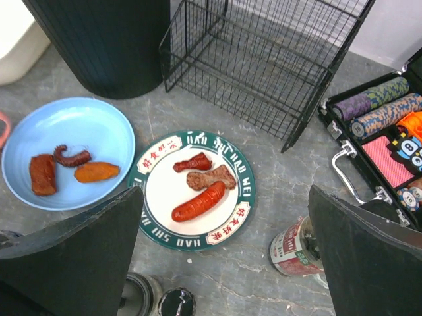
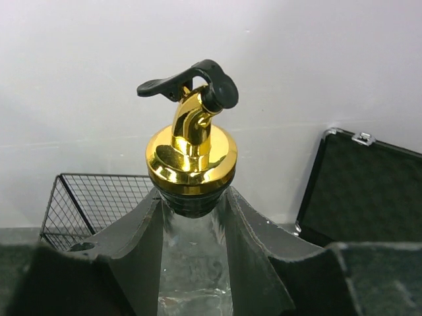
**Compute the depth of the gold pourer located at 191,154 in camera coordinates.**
Roughly 4.2in.

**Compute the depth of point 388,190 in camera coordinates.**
Estimated at 17.2in.

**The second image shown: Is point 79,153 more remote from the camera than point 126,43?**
Yes.

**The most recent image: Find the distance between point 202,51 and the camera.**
It's 15.9in away.

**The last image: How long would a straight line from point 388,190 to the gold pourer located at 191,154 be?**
About 17.1in, straight-line.

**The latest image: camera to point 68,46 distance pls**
Estimated at 15.7in.

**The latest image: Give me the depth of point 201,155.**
The camera is 4.2in from point 201,155.

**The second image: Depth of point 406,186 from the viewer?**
About 16.5in from the camera.

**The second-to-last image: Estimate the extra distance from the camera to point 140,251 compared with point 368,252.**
Close to 13.5in.

